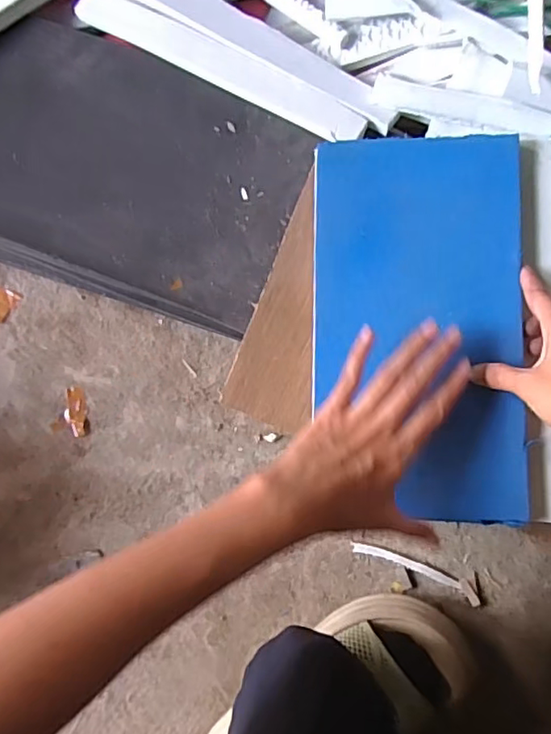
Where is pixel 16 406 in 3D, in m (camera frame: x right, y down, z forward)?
(-0.249, 0.038, 0.556)

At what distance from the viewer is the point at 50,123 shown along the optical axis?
516 millimetres

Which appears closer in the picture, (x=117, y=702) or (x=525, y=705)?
(x=525, y=705)

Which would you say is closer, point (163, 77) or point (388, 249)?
point (388, 249)

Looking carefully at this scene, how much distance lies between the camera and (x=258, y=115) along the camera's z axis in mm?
485

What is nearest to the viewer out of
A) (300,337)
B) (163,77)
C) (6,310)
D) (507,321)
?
(507,321)

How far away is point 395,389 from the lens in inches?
14.83

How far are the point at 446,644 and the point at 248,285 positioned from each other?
32.9 cm

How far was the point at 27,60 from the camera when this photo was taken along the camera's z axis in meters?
0.523

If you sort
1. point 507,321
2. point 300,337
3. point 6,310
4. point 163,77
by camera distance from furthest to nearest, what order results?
point 6,310
point 163,77
point 300,337
point 507,321

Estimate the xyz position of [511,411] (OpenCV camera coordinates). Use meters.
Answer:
(0.167, 0.032, 0.398)

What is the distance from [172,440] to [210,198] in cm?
22.0

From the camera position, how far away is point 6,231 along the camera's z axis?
1.675ft

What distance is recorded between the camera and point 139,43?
0.510 meters

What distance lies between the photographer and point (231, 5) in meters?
0.496

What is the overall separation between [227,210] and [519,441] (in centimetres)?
29.9

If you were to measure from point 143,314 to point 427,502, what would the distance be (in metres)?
0.312

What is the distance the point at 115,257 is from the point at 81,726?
419 millimetres

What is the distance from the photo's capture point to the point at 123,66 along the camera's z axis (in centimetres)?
51.1

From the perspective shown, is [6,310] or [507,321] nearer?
[507,321]

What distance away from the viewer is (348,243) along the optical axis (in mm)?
426

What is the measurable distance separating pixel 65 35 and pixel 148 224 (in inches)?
7.76

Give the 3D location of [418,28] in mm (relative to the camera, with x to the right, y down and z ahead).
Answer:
(119, -282, 465)
